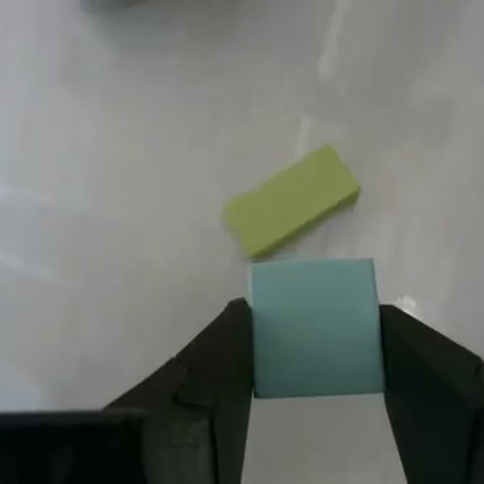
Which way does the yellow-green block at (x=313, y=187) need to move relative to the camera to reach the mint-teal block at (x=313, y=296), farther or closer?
closer
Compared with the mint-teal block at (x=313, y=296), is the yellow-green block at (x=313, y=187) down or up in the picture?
up
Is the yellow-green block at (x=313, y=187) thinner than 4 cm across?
yes
